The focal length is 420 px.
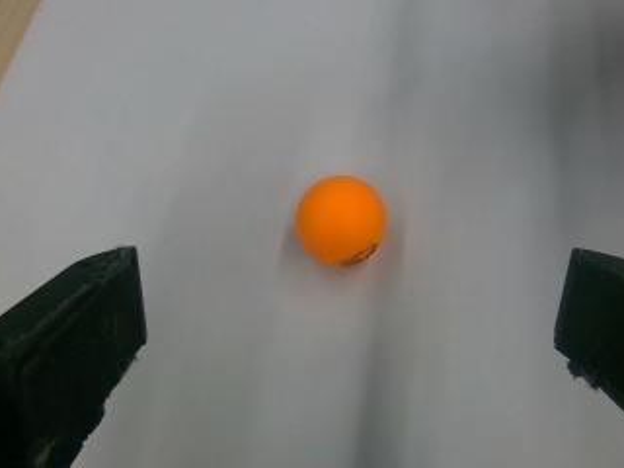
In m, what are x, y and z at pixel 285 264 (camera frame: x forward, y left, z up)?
(0.203, 0.013, -0.015)

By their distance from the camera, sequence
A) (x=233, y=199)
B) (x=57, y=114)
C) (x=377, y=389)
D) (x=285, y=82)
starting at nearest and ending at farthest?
(x=377, y=389) → (x=233, y=199) → (x=285, y=82) → (x=57, y=114)

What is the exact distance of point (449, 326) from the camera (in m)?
0.180

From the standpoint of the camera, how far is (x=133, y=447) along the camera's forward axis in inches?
7.24

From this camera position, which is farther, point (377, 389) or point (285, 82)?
point (285, 82)

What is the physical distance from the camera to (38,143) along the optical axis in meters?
0.261

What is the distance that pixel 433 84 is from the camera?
22.6cm

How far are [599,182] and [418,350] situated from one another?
114mm

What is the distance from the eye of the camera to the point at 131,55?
27.5 centimetres

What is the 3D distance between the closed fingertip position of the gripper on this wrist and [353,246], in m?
0.057

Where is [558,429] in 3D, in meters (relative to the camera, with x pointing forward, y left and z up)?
(0.159, -0.094, -0.074)

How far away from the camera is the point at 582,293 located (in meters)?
0.072

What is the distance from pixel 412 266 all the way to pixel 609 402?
9.0 centimetres

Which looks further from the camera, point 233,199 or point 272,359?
point 233,199

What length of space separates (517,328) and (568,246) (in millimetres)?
44

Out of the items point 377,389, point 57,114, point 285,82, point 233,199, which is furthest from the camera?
point 57,114

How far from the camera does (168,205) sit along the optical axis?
227 mm

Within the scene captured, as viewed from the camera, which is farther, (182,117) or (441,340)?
(182,117)

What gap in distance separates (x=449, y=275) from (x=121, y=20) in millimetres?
275

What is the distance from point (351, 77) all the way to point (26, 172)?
204 millimetres

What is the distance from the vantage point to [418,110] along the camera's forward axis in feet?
0.729

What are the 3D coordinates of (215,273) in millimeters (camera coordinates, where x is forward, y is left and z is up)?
(208, 47, -20)

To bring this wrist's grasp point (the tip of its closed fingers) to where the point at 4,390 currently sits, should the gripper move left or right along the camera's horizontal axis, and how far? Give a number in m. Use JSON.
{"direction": "left", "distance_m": 0.050}

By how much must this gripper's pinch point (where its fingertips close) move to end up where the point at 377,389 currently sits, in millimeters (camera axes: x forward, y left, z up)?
(63, -17, -58)

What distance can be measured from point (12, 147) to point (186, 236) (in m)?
0.144

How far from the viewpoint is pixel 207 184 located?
0.747ft

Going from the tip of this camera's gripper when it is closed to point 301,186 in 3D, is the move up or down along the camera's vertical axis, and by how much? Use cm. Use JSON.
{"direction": "up", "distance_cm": 3.1}
